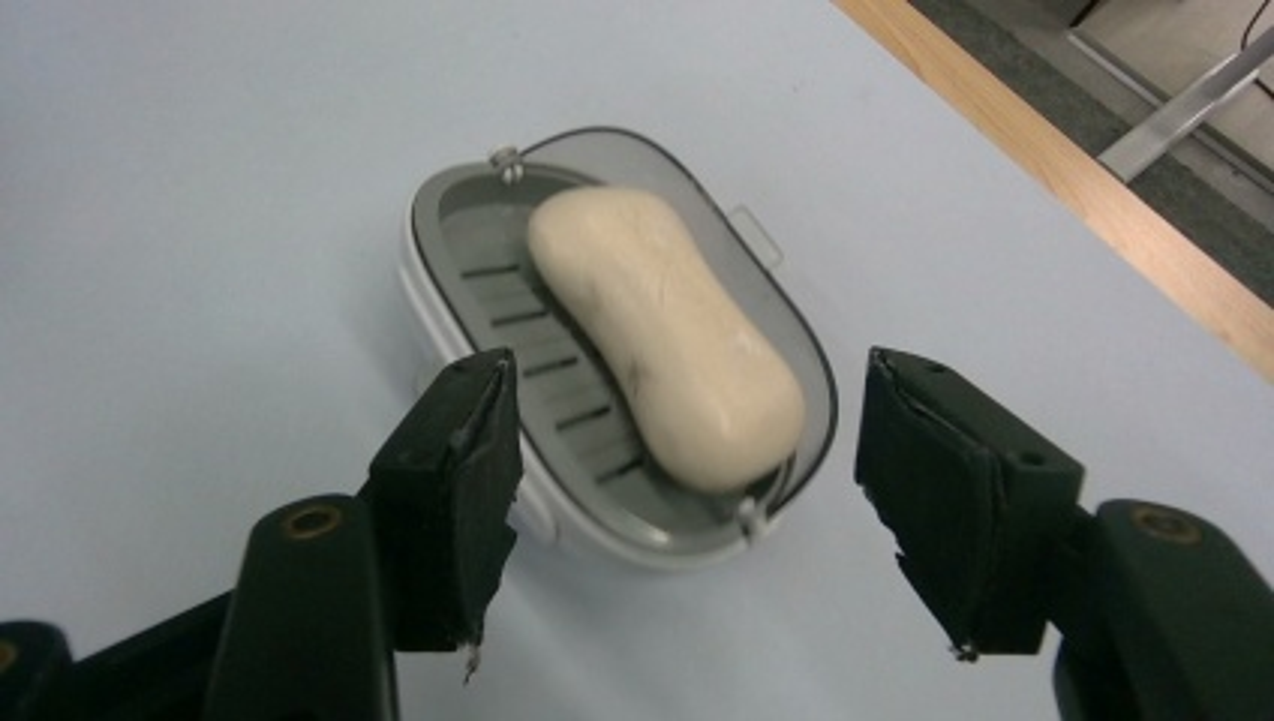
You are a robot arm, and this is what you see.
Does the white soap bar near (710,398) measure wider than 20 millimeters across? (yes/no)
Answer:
yes
